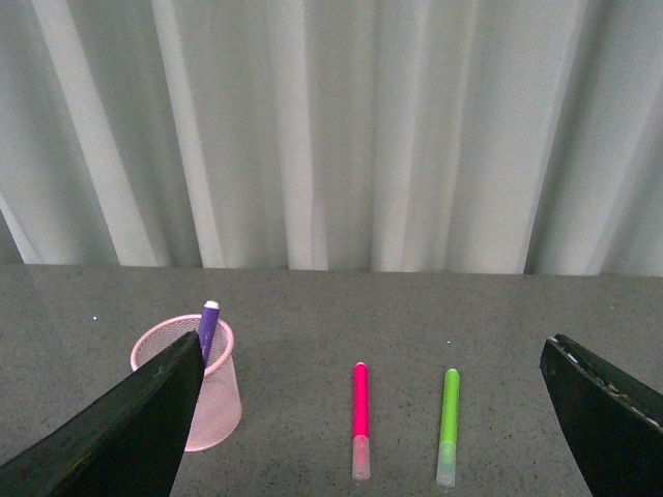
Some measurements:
Q1. In standard image coordinates, is the x value of the green marker at pixel (445, 478) less than half the image width?
A1. no

Q2. If I want to set a napkin beside the green marker at pixel (445, 478) on the side away from the purple pen at pixel (210, 311), which side of the green marker at pixel (445, 478) is that in the image, right or left?
A2. right

Q3. Scanning the image from right to left, is the purple pen at pixel (210, 311) passed before the pink pen at pixel (359, 437)?
A3. no

Q4. In a mirrored, selfie-style preview of this shot, which way from the pink pen at pixel (359, 437) is the pink cup at pixel (218, 414): left or right?
A4. right

